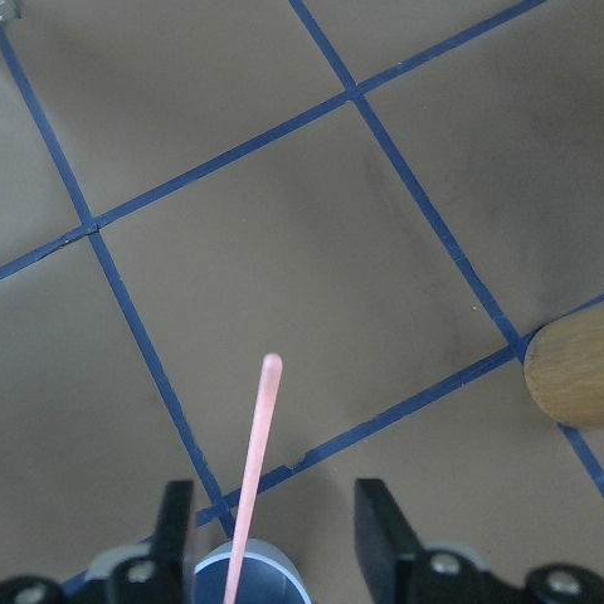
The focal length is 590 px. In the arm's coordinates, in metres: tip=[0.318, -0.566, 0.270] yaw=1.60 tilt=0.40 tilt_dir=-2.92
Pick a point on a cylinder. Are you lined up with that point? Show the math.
Cylinder: pixel (578, 357)
Going straight down, the gripper lands at: (281, 488)
Offset right in the image ≈ 0.181 m
Offset up in the image ≈ 0.073 m
Image right, in the arm's axes = (cos(yaw), sin(yaw)) = (cos(1.60), sin(1.60)) = (-0.029, 1.000)
Image up, in the arm's axes = (-sin(yaw), cos(yaw)) = (-1.000, -0.029)
Move = offset right * image right + offset up * image up = 0.181 * (-0.029, 1.000) + 0.073 * (-1.000, -0.029) = (-0.078, 0.179) m
Target = tip + move = (0.318, -0.566) + (-0.078, 0.179) = (0.240, -0.387) m
Distance to move = sqrt((-0.078)^2 + 0.179^2) = 0.195 m
Lined up (within 0.02 m)? 0.195 >= 0.02, so no
